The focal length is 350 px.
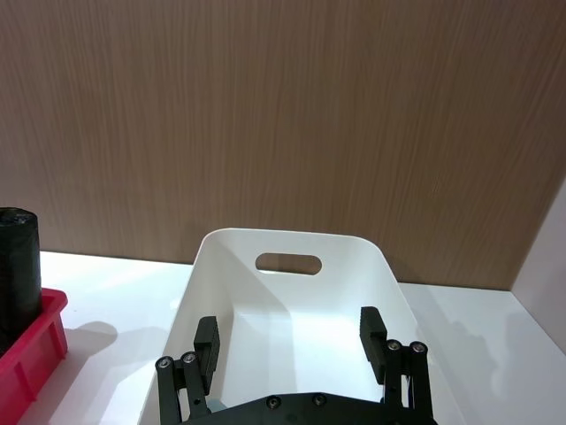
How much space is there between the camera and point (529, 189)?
441 millimetres

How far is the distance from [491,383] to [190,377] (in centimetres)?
37.5

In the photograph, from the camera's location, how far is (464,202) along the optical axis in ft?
1.487

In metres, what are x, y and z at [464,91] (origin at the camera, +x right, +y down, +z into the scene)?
(0.208, -0.138, 0.393)

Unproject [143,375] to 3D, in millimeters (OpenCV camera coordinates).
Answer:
(-139, 164, 348)

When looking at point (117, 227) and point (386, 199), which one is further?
point (117, 227)

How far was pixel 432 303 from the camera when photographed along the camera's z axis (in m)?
0.482

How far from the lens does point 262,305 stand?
0.433m

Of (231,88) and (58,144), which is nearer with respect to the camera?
(231,88)

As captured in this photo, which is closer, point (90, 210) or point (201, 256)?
point (201, 256)

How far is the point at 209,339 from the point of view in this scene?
0.476ft

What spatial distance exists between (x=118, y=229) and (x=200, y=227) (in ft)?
0.395

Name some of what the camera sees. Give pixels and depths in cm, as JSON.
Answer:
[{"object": "white box", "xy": [344, 253], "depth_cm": 40.0}]

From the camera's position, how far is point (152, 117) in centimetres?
42.5

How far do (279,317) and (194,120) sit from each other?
0.263m

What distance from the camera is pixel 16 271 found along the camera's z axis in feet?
0.941

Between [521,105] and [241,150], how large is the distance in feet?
1.086

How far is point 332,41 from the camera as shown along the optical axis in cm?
37.7
